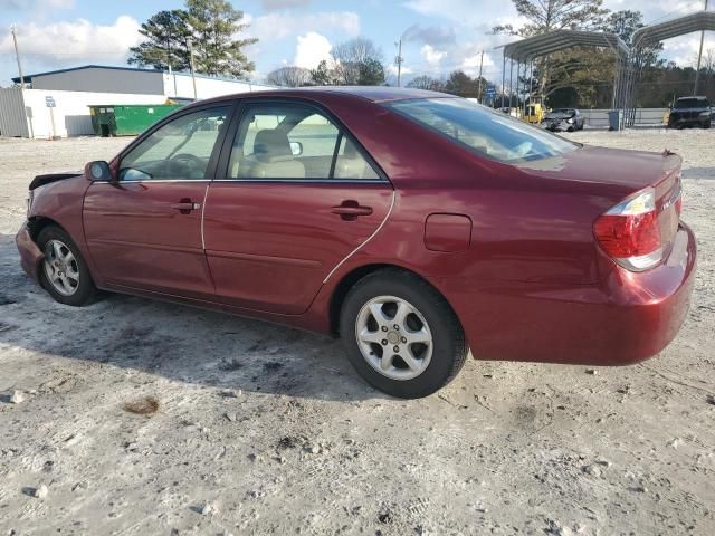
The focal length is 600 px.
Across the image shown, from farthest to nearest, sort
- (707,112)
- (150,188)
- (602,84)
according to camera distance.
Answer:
(602,84) → (707,112) → (150,188)

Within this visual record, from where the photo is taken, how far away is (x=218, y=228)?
360cm

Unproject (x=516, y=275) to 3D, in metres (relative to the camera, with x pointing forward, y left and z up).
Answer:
(2.69, -0.72, -0.03)

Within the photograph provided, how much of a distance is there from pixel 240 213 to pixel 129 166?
125 centimetres

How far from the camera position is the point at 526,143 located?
3.41 m

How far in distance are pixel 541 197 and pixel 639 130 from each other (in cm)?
3220

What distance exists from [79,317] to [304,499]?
2.91 metres

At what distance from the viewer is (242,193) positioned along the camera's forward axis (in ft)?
11.5

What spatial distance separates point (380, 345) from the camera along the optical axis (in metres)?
3.20

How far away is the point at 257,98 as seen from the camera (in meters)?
3.67

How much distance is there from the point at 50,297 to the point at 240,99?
2.61m

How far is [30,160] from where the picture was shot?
1961 cm

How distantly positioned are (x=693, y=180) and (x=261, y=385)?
10.0 m

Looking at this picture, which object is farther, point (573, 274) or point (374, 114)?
point (374, 114)

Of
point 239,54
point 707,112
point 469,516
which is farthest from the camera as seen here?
point 239,54

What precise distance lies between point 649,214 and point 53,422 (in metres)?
3.06

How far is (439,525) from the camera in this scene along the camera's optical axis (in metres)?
2.26

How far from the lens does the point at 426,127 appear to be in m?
3.06

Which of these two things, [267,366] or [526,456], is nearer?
[526,456]

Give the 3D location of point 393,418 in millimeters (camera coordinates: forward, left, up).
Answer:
(3041, -186, -768)

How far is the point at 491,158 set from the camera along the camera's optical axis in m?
2.91

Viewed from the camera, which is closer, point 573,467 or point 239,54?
point 573,467

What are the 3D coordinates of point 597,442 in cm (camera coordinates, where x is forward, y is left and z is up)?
(278, -112, -82)
